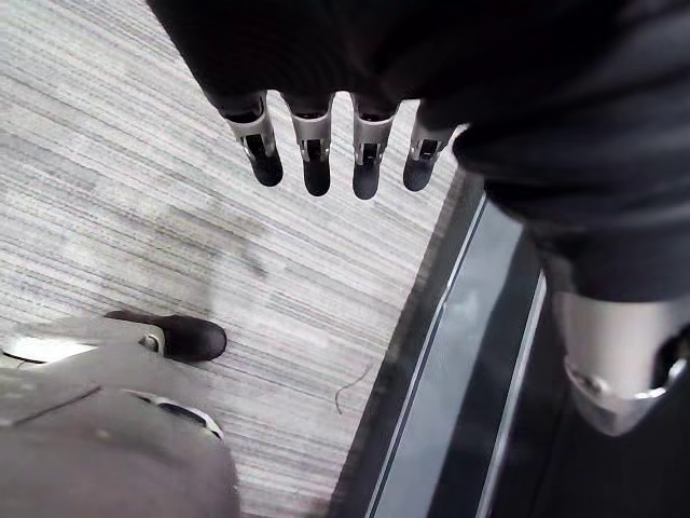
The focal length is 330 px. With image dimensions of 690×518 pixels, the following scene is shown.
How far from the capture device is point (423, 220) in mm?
718

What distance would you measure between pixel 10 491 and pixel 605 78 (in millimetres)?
182

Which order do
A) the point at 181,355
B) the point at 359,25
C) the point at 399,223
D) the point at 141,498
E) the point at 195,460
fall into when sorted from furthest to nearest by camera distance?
the point at 399,223, the point at 181,355, the point at 195,460, the point at 141,498, the point at 359,25

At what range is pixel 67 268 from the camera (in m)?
0.496

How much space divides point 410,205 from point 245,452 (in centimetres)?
57.2

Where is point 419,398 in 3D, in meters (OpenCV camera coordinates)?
(0.107, 0.216, 0.541)

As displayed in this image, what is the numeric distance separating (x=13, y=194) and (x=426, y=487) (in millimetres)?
772

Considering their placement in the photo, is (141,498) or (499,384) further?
(499,384)

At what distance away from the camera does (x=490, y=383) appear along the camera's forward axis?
588 millimetres

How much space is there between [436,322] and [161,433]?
0.455 m

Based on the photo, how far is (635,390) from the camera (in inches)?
3.38

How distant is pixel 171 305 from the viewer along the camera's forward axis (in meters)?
0.543

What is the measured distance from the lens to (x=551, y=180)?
0.062 m

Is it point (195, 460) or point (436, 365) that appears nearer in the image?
point (195, 460)

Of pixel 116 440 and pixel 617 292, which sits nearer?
pixel 617 292

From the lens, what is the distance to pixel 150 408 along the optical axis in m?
0.200

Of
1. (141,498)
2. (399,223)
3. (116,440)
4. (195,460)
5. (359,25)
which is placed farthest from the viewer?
(399,223)

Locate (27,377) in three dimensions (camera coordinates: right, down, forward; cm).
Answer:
(-19.6, 6.6, 19.4)

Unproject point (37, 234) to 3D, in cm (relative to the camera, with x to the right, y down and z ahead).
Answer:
(-47.0, -4.8, 48.2)

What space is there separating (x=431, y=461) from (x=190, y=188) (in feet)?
1.993

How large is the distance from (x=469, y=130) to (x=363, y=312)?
60.3 cm

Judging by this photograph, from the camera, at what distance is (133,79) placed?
0.532 m

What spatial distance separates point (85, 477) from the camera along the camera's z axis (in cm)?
12.0
